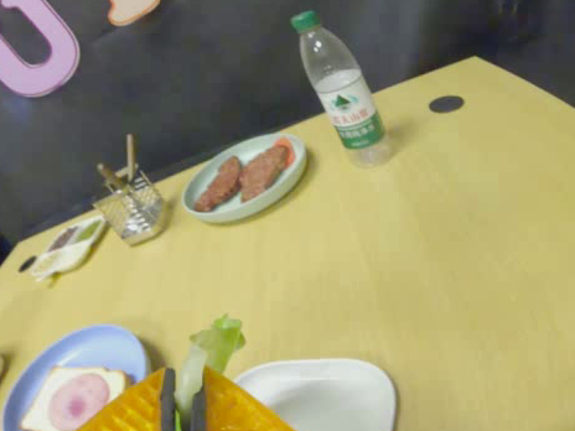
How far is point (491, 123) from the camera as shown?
52.4cm

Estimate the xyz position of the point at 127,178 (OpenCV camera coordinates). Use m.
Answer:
(-0.274, -0.074, 0.659)

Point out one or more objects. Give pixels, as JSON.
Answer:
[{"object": "water bottle", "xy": [345, 89]}]

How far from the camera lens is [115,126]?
36.42 inches

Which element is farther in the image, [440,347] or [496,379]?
[440,347]

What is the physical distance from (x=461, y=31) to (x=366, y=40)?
218 mm

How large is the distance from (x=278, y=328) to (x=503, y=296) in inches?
8.42

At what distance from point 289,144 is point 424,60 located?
0.402m

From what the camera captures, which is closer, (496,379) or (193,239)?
(496,379)

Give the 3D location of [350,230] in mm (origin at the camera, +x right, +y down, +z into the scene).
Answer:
(73, 20, 464)

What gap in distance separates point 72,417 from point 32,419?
0.069m

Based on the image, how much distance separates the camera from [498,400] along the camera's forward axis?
23.0 centimetres

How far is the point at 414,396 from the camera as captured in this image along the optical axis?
0.264m

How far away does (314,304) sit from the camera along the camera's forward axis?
0.391m

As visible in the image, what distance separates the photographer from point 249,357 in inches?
14.23

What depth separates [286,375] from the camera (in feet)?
1.035

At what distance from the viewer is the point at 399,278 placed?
1.230 ft

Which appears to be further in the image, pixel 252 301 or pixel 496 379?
pixel 252 301
